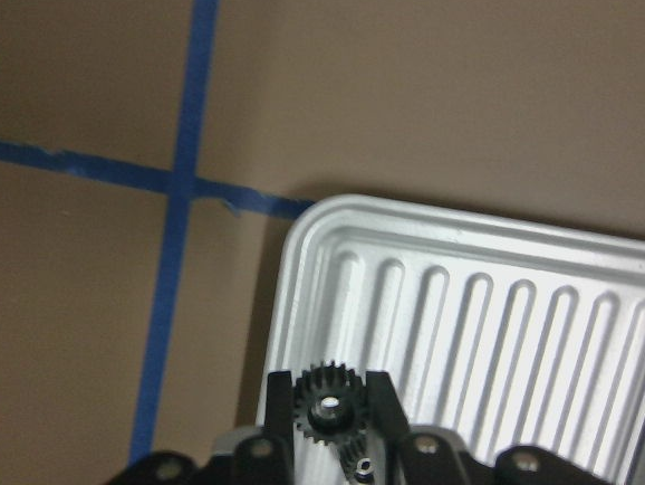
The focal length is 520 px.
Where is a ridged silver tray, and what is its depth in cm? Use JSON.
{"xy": [502, 323], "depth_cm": 23.6}
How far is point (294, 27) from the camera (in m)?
0.211
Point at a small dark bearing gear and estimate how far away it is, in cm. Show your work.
Pixel: (330, 396)
Opposite edges: (329, 442), (332, 362)
Size in the image = sqrt((332 - 329)^2 + (442 - 362)^2) = 80 px
Actual size: about 2.2 cm
Depth = focal length * actual size / size in the image = 520 * 2.2 / 80 = 14.3 cm
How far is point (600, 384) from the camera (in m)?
0.245
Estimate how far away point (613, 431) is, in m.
0.250
